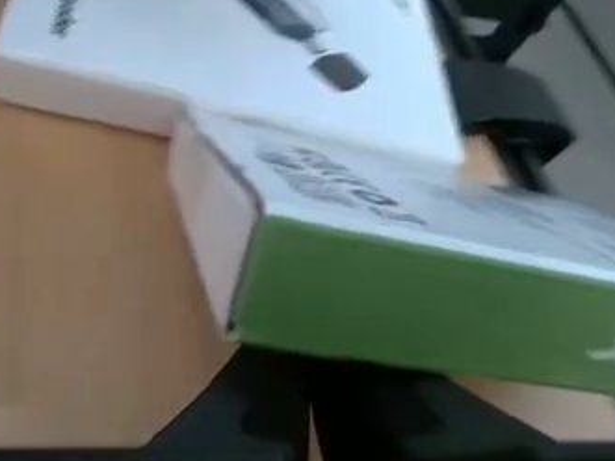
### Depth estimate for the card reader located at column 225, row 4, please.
Roughly 15.8 cm from the viewpoint.

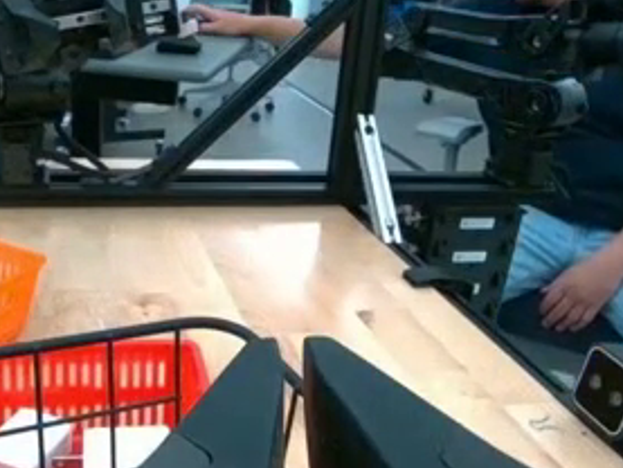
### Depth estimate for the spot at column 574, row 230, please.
Roughly 97.9 cm from the viewpoint.

